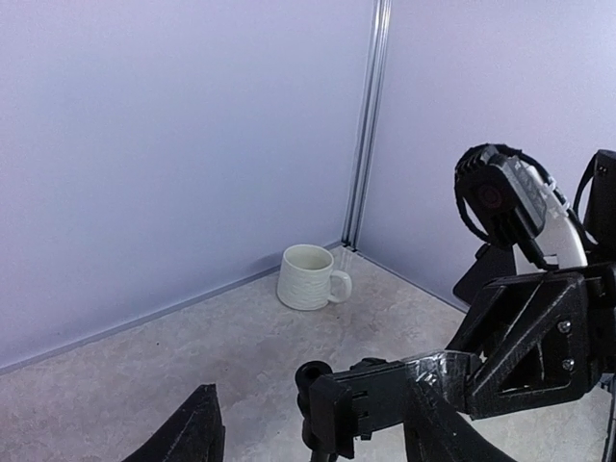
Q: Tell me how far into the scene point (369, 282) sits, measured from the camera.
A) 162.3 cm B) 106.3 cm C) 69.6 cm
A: C)
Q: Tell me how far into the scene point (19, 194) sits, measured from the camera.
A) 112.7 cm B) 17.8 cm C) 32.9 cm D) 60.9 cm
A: C)
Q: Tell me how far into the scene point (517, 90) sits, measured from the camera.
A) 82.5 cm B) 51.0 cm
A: B)
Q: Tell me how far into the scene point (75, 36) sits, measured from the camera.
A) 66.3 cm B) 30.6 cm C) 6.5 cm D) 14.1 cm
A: B)
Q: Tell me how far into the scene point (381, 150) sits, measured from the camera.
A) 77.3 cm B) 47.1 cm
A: A)
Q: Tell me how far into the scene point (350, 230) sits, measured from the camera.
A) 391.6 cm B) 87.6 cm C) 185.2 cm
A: B)
